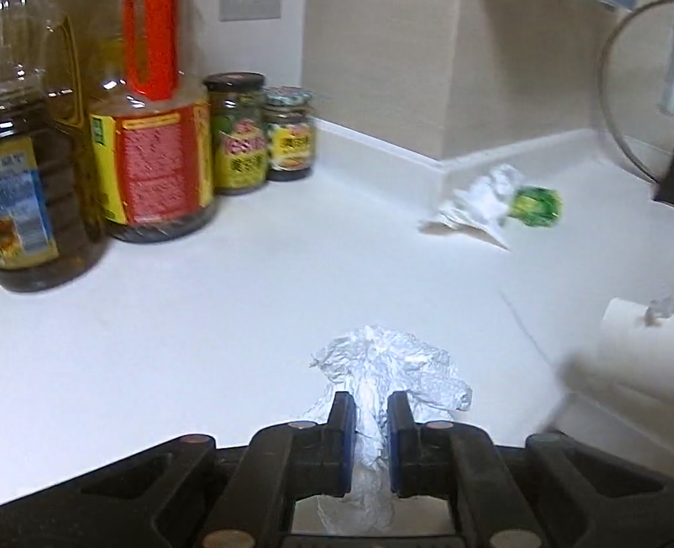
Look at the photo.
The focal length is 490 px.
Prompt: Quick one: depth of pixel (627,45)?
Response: Roughly 64.7 centimeters.

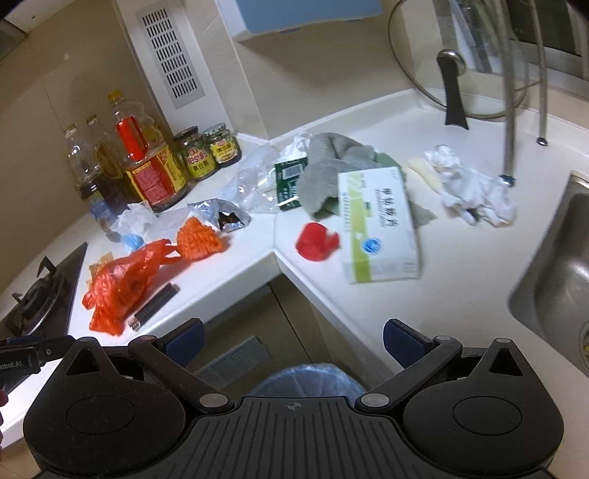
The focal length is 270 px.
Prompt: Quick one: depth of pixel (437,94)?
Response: Roughly 55.4 centimeters.

